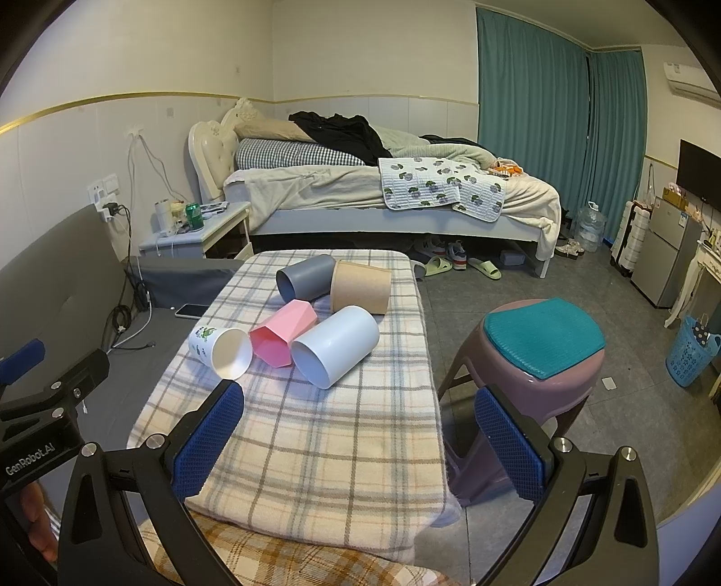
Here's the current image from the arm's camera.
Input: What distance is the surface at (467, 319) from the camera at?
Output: 4.1 ft
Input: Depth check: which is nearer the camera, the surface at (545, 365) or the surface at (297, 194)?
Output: The surface at (545, 365)
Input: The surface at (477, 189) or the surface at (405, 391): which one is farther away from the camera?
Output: The surface at (477, 189)
